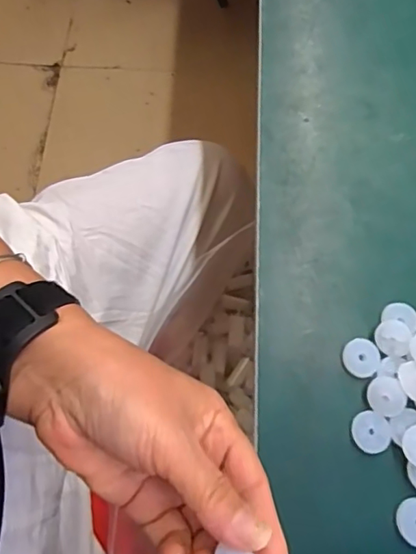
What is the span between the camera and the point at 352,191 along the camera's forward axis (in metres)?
0.339

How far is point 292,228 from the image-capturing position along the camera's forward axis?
0.331 meters

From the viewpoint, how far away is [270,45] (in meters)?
0.361

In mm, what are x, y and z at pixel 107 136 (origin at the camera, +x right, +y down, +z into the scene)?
(-244, -349, 1223)

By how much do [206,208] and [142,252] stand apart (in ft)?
0.306

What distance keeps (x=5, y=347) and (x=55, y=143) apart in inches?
41.39

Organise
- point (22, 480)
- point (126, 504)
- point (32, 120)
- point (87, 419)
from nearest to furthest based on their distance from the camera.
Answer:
point (87, 419)
point (126, 504)
point (22, 480)
point (32, 120)

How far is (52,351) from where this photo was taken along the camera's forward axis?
0.271 meters

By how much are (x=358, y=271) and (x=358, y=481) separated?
0.116 meters

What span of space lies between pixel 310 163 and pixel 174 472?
0.204 m

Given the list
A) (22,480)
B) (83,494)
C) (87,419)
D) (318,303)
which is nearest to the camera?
(87,419)

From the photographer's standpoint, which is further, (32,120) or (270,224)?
(32,120)

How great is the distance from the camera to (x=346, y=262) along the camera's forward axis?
330 mm

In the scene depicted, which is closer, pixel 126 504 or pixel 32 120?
pixel 126 504

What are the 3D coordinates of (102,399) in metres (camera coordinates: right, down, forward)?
(-0.048, 0.052, 0.256)

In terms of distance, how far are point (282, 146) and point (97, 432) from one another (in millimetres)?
208

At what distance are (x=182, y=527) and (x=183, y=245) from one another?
0.329 m

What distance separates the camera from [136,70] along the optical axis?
46.86 inches

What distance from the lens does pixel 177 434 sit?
25.3cm

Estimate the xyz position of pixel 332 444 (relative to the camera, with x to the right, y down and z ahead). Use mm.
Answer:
(71, 90, 313)

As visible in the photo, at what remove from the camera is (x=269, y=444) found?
1.042 ft

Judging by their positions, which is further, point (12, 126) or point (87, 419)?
point (12, 126)

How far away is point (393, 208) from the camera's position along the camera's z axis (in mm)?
338
